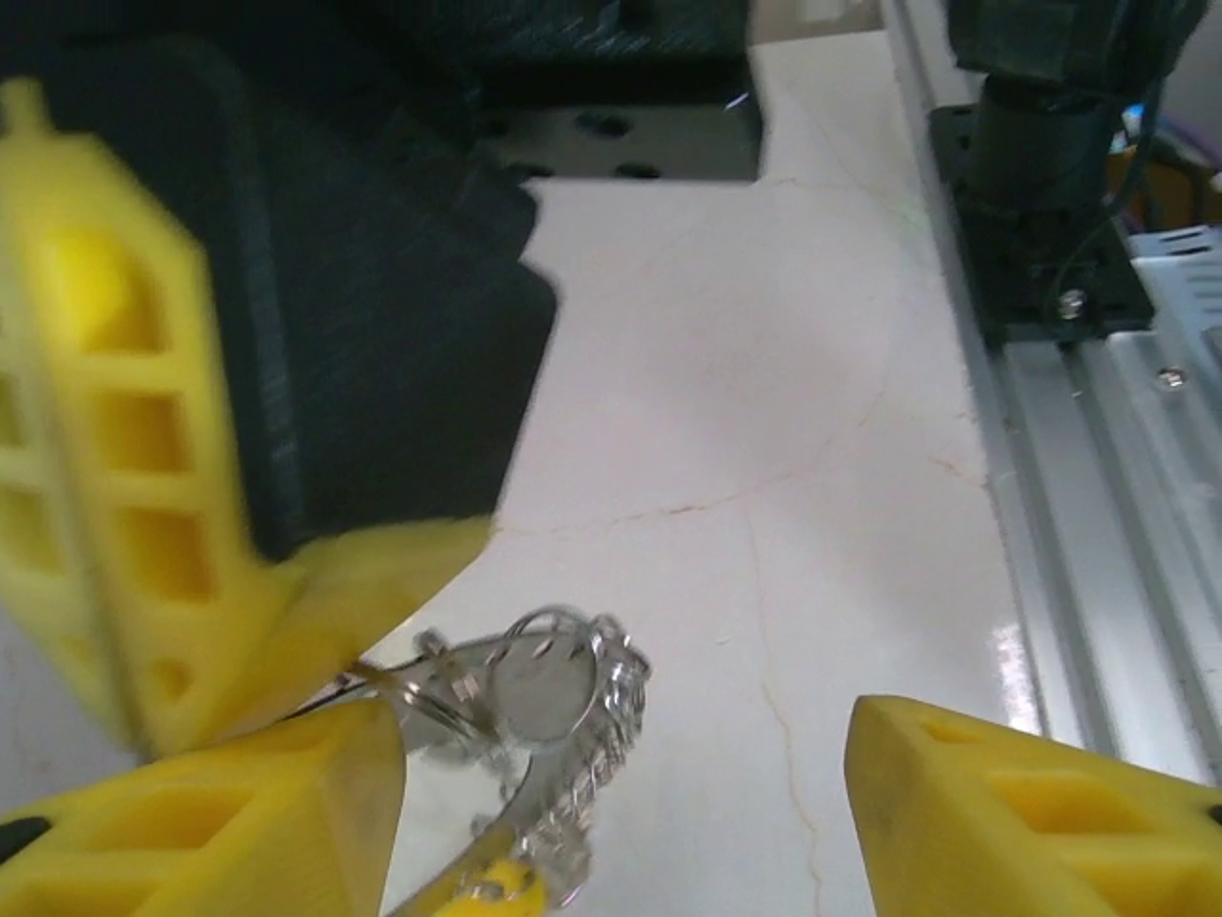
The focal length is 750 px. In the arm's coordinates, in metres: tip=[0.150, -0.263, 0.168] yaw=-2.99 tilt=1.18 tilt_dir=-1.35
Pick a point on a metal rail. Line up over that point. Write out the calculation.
Metal rail: at (1108, 537)
Where the gripper would land: below the picture
Offset right in the picture ~ 0.151 m
Offset up in the picture ~ 0.119 m
Picture right, in the arm's axes = (cos(yaw), sin(yaw)) = (cos(-2.99), sin(-2.99)) = (-0.989, -0.151)
Picture up, in the arm's axes = (-sin(yaw), cos(yaw)) = (0.151, -0.989)
Move = offset right * picture right + offset up * picture up = 0.151 * (-0.989, -0.151) + 0.119 * (0.151, -0.989) = (-0.131, -0.140) m
Target = tip + move = (0.150, -0.263) + (-0.131, -0.140) = (0.019, -0.403) m
Distance to move = sqrt((-0.131)**2 + (-0.140)**2) = 0.192 m
Lined up before the move (within 0.02 m)? 0.192 >= 0.02, so no
